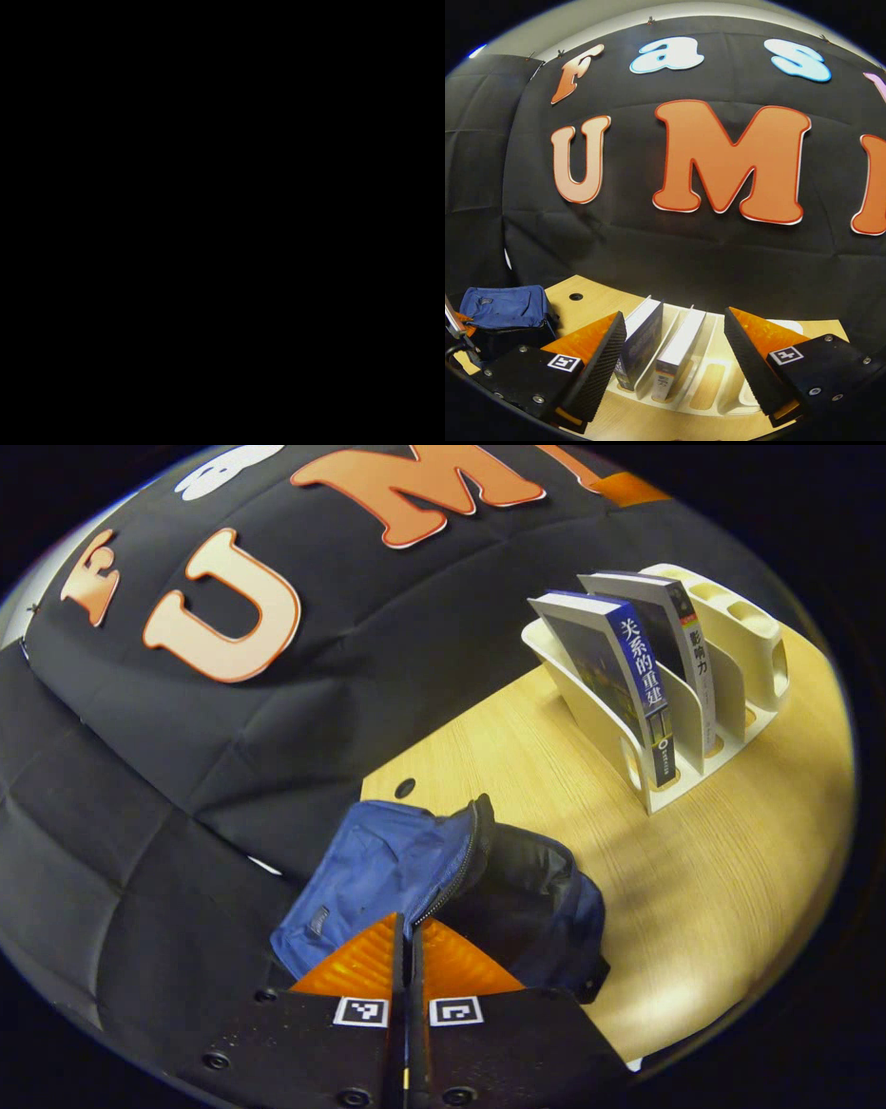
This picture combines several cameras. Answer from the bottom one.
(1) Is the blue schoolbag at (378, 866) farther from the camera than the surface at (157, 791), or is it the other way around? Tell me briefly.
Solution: Probably the surface at (157, 791).
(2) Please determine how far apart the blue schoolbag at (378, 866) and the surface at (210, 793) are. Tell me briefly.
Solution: 22.7 inches
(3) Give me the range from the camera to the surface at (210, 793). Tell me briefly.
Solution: About 24.1 inches.
